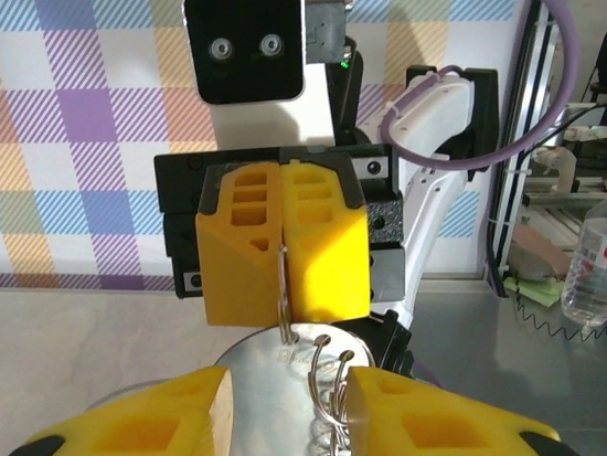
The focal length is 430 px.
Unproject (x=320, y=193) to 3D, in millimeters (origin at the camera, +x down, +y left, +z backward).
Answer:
(-11, -5, -136)

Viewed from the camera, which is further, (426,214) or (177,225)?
(426,214)

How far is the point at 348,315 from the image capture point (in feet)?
0.39

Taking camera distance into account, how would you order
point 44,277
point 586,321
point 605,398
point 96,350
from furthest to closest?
point 44,277 > point 586,321 > point 96,350 > point 605,398

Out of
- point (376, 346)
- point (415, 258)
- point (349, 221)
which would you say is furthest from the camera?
point (415, 258)

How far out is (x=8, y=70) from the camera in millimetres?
675

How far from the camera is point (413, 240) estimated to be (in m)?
0.46

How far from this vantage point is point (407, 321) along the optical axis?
459 millimetres

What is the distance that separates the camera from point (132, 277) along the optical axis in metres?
0.84

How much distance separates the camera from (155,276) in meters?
0.84

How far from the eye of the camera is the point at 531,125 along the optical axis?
662 mm

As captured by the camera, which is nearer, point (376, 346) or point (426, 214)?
point (376, 346)

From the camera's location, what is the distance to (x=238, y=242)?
0.369ft

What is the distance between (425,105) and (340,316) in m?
0.34

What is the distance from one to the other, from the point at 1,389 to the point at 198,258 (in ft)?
1.81

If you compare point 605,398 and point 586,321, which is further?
point 586,321

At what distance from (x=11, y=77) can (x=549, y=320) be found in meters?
0.94

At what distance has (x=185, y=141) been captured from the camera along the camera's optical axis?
28.46 inches

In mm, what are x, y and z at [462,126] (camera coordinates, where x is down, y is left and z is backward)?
(-104, -163, -449)

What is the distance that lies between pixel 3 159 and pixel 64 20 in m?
0.28

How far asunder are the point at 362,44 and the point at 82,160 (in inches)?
20.03

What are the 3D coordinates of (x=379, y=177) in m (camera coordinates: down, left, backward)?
(-0.022, -0.032, -0.186)

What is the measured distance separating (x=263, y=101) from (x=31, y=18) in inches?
26.71
